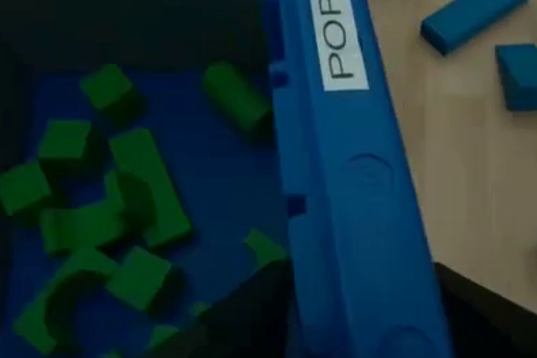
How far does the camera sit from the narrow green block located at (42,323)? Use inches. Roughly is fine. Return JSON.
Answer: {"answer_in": 8}
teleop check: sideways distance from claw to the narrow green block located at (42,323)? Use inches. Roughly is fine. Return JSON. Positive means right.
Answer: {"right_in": -6}
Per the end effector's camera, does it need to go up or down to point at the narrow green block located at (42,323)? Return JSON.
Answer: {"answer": "down"}
